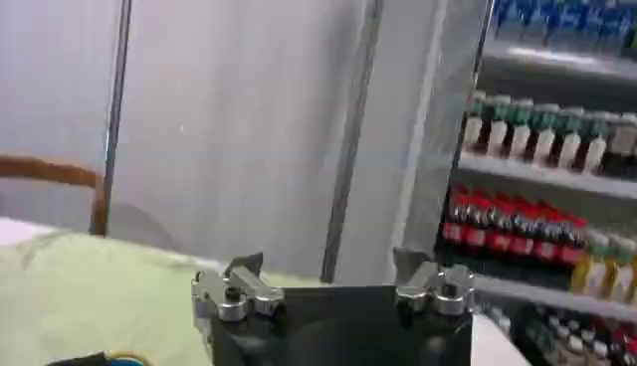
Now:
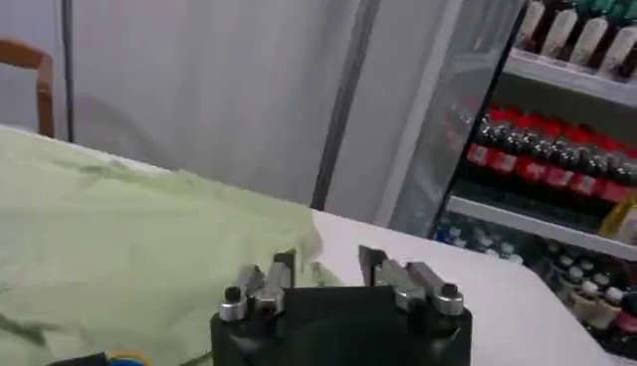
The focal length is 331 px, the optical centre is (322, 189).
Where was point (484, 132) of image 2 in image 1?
[455, 213]
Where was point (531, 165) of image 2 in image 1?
[498, 237]
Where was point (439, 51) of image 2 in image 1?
[416, 148]
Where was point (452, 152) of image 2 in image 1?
[432, 232]
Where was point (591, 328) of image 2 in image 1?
out of view
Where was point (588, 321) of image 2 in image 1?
out of view
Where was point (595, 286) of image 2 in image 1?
[581, 342]
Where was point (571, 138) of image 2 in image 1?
[526, 213]
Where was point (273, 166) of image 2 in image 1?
[283, 253]
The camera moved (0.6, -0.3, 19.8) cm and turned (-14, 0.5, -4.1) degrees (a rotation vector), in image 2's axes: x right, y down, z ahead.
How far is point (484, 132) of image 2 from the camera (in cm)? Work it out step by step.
Same point in image 1: (455, 213)
Lens distortion: small
With the camera's turn undone = (455, 213) rotated by (14, -0.5, 4.1) degrees = (454, 141)
Disparity in x = 454 - 484 = -30 px
Pixels from centre = 454 - 322 = 132 px
Depth = (focal length · move right - pixels from centre · move ahead) / disparity = (331 · 0.6 - 132 · 19.8) / (-30) = (198.6 - 2613.6) / (-30) = -2415 / (-30) = 80.5 cm
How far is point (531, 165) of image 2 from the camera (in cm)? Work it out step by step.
Same point in image 1: (498, 237)
Lens distortion: small
With the camera's turn undone = (498, 237) rotated by (14, -0.5, 4.1) degrees = (492, 168)
Disparity in x = 492 - 531 = -39 px
Pixels from centre = 492 - 322 = 170 px
Depth = (focal length · move right - pixels from centre · move ahead) / disparity = (331 · 0.6 - 170 · 19.8) / (-39) = (198.6 - 3366) / (-39) = -3167.4 / (-39) = 81.2 cm
